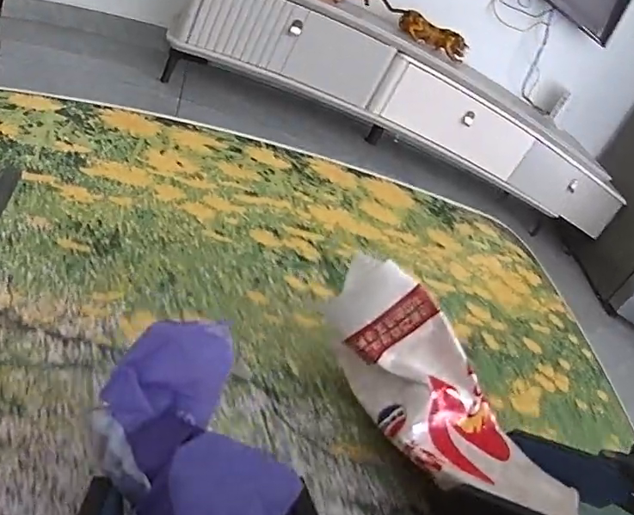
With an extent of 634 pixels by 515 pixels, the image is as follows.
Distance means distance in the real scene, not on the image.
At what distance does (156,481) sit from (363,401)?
0.326ft

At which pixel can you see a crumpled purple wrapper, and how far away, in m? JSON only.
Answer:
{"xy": [181, 410], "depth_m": 0.105}

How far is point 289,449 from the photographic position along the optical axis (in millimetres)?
164

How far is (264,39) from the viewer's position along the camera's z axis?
1.452 meters

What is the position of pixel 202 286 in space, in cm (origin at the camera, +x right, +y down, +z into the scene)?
(-4.5, 1.1, 20.3)

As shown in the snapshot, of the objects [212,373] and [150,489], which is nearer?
[150,489]

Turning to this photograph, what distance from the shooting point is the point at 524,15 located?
1759 mm

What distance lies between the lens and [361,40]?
4.897ft

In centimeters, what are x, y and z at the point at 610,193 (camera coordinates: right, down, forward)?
(122.8, -31.4, 194.8)

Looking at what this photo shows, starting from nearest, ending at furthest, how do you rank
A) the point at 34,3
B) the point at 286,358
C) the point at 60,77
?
the point at 286,358 < the point at 60,77 < the point at 34,3

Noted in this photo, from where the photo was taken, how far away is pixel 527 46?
6.051 feet

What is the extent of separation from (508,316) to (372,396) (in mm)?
168

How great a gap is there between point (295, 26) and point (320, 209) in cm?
131.3

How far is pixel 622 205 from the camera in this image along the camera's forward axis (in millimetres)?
1990

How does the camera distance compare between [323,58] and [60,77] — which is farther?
[323,58]

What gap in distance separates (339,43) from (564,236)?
1.419m

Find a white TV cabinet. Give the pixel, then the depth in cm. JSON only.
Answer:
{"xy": [378, 58], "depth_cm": 153.3}

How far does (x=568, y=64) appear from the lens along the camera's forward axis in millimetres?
1904

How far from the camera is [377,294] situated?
0.182 meters
